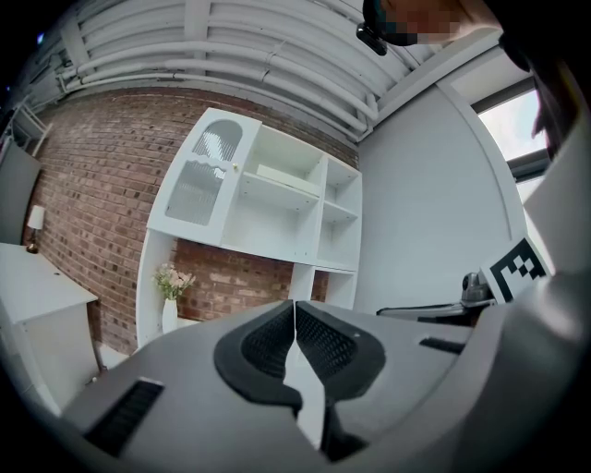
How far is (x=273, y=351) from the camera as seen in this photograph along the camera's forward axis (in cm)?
7.6

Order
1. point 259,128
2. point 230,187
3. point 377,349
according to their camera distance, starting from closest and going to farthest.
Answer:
1. point 377,349
2. point 230,187
3. point 259,128

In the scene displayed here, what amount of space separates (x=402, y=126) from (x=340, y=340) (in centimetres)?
173.0

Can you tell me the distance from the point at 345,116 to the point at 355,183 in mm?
701

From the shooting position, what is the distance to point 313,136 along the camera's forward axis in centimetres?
119.7

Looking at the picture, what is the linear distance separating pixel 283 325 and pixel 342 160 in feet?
5.079

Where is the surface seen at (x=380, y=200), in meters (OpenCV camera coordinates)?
(0.748, -0.291, 1.088)

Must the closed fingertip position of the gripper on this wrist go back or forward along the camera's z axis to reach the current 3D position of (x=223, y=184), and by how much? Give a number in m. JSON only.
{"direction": "forward", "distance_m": 0.383}

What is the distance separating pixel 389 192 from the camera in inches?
40.38

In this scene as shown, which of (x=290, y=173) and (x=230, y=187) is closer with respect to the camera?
(x=230, y=187)

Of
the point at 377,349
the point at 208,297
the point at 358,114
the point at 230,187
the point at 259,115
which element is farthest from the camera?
the point at 358,114

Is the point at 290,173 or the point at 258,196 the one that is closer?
the point at 258,196

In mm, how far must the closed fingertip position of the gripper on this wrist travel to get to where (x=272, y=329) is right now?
40

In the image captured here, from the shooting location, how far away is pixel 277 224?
827 mm

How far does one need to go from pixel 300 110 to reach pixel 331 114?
0.304 m

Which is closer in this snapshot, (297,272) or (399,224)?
(297,272)

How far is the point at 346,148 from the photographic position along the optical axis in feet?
4.496

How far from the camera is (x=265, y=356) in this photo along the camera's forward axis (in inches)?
2.63

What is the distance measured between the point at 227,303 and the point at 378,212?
130.7 cm

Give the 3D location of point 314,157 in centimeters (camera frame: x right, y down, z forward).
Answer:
(12.0, -48.1, 80.2)

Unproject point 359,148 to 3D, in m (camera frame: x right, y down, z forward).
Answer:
(0.782, -1.045, 1.445)

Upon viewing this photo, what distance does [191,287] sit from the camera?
2.134 feet

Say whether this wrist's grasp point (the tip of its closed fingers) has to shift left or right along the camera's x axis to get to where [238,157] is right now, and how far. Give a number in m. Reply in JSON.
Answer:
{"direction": "left", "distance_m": 0.249}

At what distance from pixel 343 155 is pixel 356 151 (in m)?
0.293

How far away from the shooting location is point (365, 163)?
4.384 feet

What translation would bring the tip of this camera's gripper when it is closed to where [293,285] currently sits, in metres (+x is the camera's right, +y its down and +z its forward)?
(-0.019, 0.235, 0.651)

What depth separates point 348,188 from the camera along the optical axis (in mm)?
950
